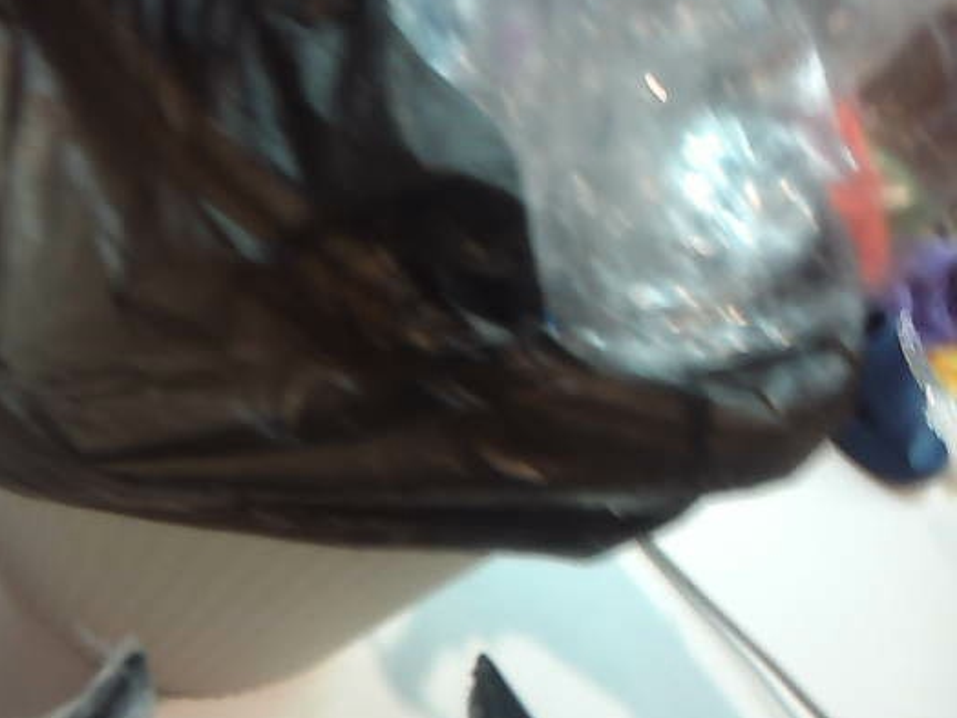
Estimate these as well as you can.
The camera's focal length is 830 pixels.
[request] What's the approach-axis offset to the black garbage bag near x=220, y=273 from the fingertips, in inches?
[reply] About 2.0 in, forward only.
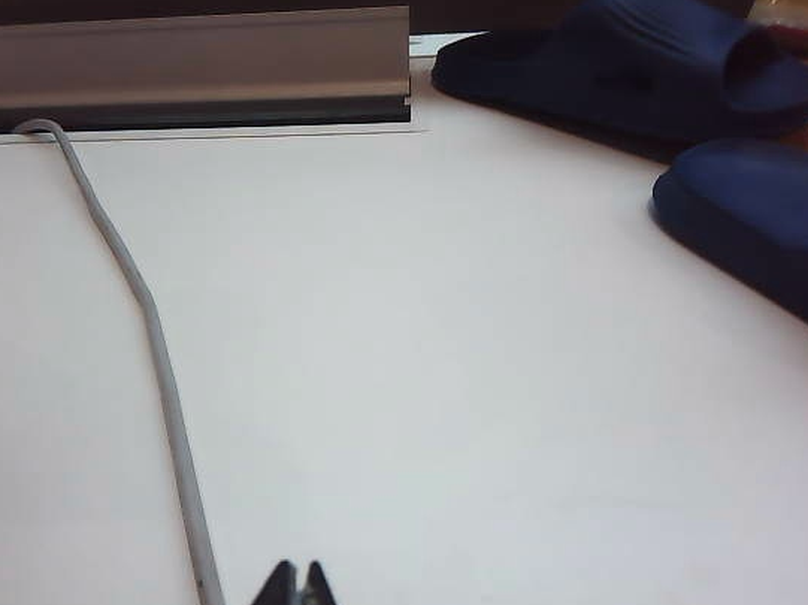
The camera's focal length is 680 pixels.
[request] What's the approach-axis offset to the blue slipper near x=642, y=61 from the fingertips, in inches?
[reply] About 14.5 in, forward only.
